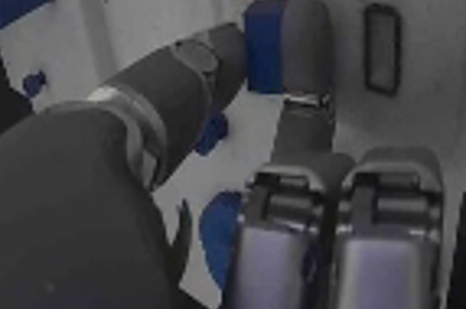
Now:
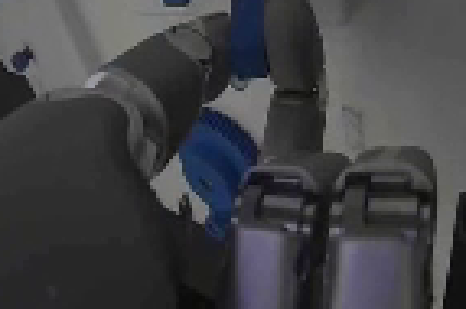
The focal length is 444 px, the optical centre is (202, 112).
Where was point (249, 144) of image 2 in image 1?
hidden
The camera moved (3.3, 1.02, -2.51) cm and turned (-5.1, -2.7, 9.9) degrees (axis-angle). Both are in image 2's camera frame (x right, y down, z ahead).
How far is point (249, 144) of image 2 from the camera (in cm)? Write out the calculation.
In image 1: hidden, so can't triangulate
Depth by eye ≈ 23.1 cm
